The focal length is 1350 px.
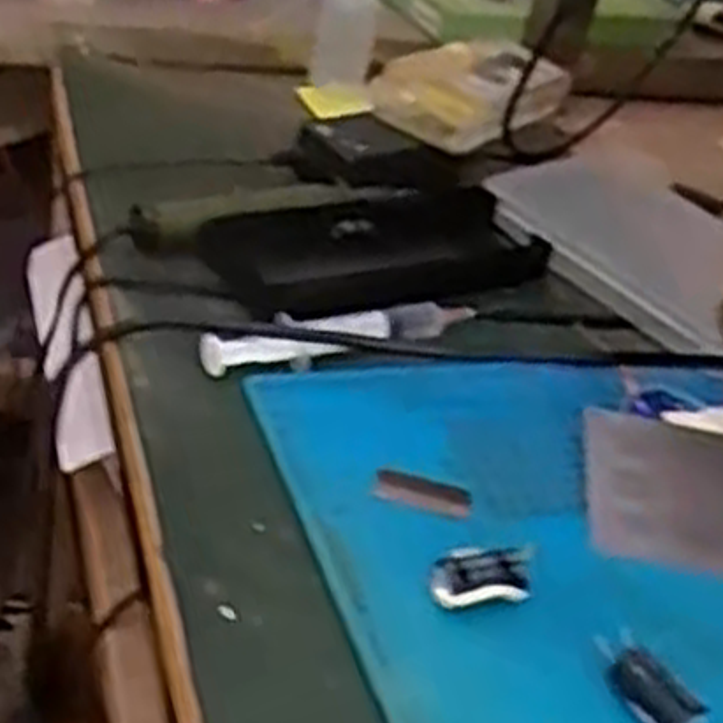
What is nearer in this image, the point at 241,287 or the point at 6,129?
the point at 241,287

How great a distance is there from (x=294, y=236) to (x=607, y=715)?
29.7 cm

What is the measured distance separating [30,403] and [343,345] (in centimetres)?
39.9

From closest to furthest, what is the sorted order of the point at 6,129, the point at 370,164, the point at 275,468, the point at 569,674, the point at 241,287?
the point at 569,674
the point at 275,468
the point at 241,287
the point at 370,164
the point at 6,129

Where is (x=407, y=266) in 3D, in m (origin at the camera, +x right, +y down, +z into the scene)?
(0.022, -0.046, 0.660)

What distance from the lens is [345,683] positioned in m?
0.457

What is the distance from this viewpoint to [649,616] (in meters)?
0.509

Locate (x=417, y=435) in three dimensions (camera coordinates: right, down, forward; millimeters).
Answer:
(23, 31, 566)

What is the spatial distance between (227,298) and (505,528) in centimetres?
18.1

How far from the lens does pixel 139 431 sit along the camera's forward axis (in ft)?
1.811

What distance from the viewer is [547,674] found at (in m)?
0.475

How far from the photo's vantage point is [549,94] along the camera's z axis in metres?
0.786

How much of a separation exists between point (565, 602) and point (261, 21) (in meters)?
0.432

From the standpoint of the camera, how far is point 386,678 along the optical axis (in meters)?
0.461

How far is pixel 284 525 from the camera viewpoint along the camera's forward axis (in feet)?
1.668

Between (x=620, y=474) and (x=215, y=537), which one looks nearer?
(x=215, y=537)

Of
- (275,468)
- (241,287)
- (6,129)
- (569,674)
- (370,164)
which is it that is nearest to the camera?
(569,674)

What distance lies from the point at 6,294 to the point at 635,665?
57.9 centimetres

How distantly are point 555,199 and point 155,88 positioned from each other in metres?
0.244

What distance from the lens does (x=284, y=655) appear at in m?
0.466

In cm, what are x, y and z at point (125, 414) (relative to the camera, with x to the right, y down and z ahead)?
(-9.9, 2.2, 56.2)

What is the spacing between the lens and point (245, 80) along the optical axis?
0.814m

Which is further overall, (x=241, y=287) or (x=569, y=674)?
(x=241, y=287)
